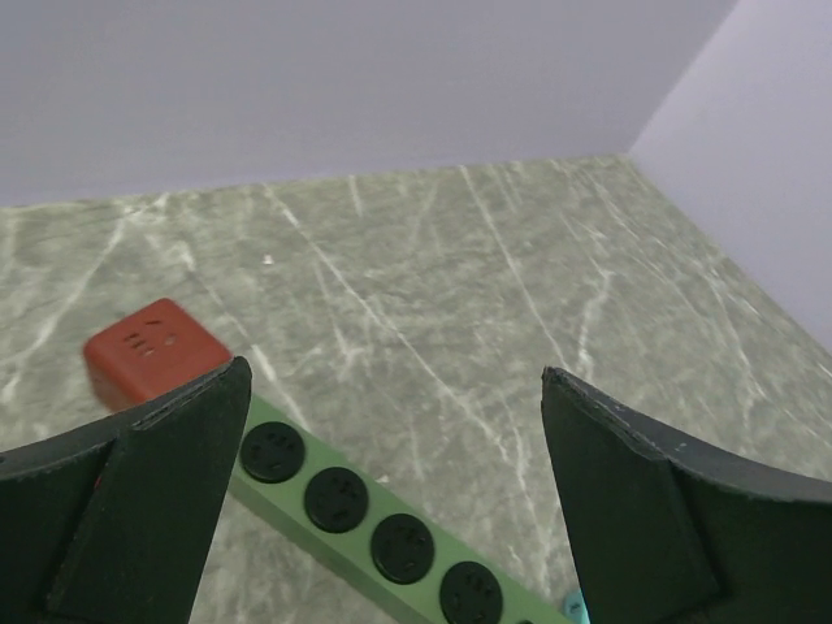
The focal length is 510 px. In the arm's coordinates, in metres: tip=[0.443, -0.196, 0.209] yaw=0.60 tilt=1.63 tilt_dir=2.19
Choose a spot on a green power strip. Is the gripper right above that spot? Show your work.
Green power strip: at (295, 503)
Going straight down, the gripper lands at: (297, 567)
Offset right in the image ≈ -0.009 m
Offset up in the image ≈ 0.023 m
Image right, in the arm's axes = (cos(yaw), sin(yaw)) = (cos(0.60), sin(0.60)) = (0.825, 0.565)
Image up, in the arm's axes = (-sin(yaw), cos(yaw)) = (-0.565, 0.825)
Move = offset right × image right + offset up × image up = -0.009 × (0.825, 0.565) + 0.023 × (-0.565, 0.825) = (-0.020, 0.014) m
Target = tip + move = (0.443, -0.196) + (-0.020, 0.014) = (0.423, -0.182) m
Distance to move = √((-0.020)² + 0.014²) = 0.024 m
Lined up (within 0.02 m)? 0.024 ≥ 0.02, so no
